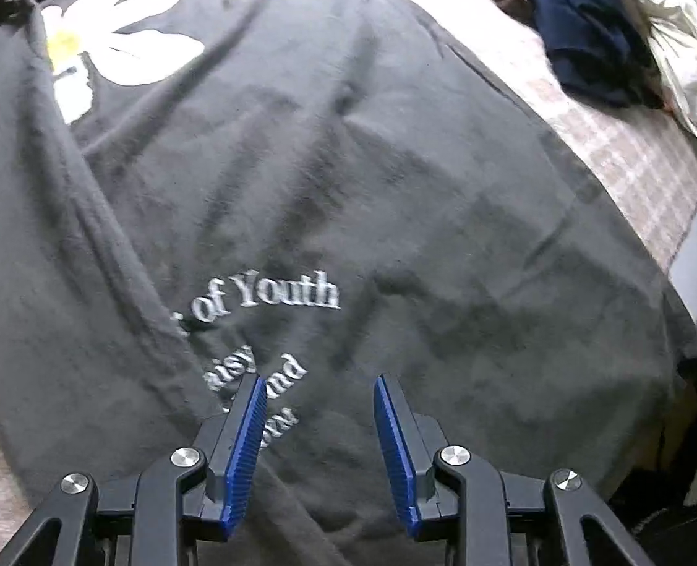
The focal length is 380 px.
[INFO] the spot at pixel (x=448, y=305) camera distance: 16 cm
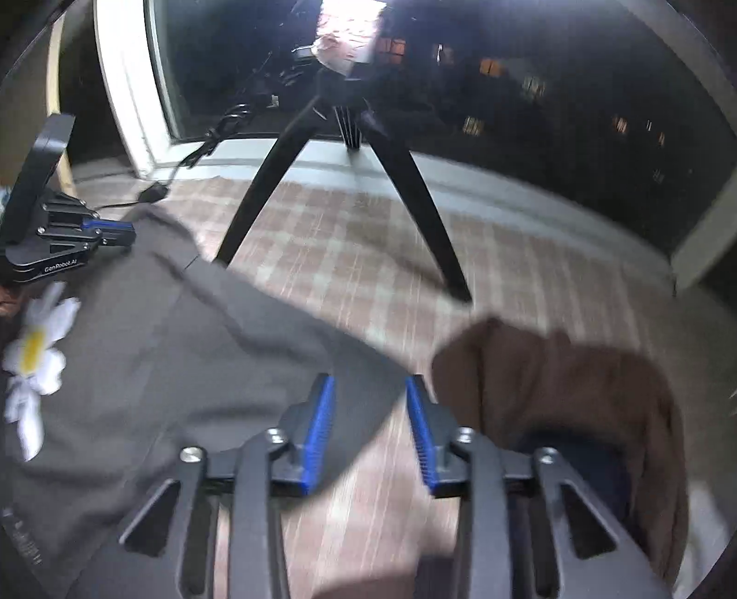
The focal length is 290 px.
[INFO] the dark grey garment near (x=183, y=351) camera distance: 19 cm
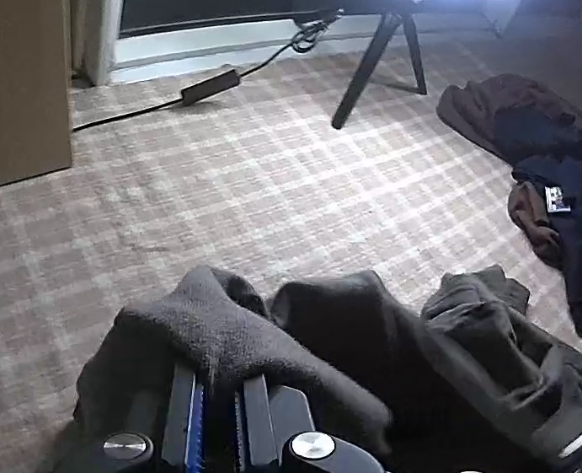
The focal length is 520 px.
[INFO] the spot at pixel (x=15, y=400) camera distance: 30 cm
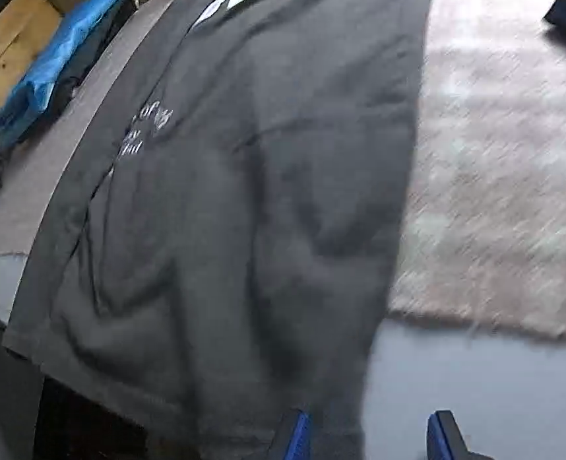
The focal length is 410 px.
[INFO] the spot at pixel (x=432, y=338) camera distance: 13 cm
